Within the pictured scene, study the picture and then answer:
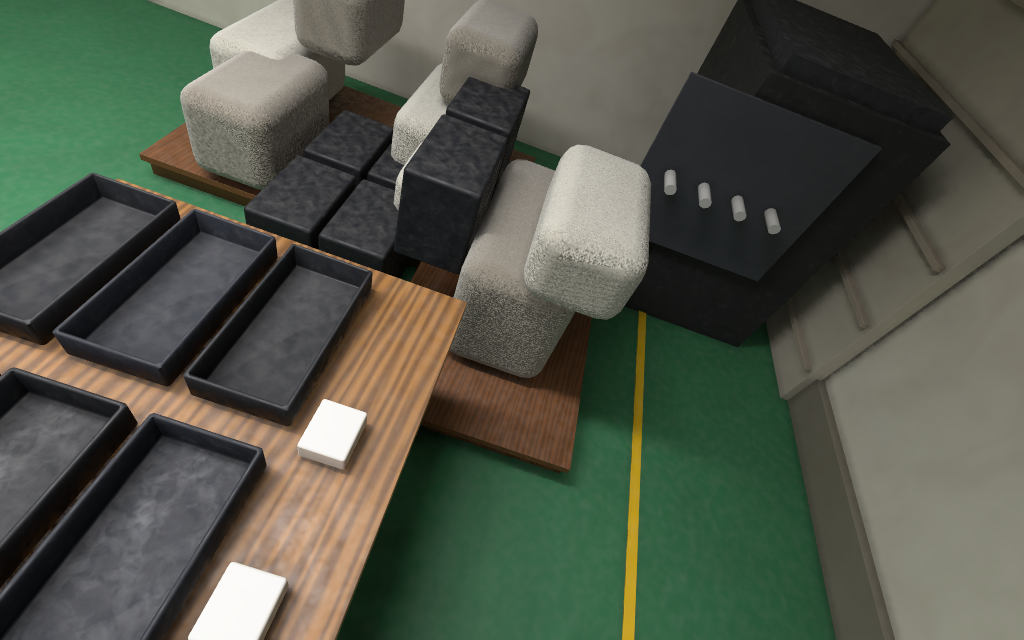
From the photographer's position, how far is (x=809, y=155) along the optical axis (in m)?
2.218

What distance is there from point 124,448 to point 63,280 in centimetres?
61.2

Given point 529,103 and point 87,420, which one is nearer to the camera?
point 87,420

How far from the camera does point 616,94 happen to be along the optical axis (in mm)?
3665

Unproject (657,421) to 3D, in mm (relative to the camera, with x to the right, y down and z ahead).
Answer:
(783, 546, 2655)

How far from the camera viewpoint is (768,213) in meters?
2.418

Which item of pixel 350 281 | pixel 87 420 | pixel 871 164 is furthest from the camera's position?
pixel 871 164

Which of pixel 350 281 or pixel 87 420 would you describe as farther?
pixel 350 281

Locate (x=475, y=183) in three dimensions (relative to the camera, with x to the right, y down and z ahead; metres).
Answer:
(-0.144, -0.537, 1.940)

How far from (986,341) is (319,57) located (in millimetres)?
3651

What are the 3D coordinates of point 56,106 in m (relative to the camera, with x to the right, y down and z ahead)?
(-2.687, -1.259, 2.910)

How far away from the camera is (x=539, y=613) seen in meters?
1.914

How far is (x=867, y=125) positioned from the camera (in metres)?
2.118

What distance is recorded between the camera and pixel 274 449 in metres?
1.203

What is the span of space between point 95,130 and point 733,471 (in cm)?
406.9

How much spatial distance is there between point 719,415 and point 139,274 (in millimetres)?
2717

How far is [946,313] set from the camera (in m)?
2.248

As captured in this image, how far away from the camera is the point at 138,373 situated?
120.2 centimetres

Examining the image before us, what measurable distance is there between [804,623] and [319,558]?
2187 millimetres

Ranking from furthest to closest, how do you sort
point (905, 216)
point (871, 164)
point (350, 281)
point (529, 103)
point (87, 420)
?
point (529, 103), point (905, 216), point (871, 164), point (350, 281), point (87, 420)

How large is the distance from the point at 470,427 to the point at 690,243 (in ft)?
5.059

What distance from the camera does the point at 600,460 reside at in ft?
7.908

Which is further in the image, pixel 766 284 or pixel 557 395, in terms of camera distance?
pixel 766 284
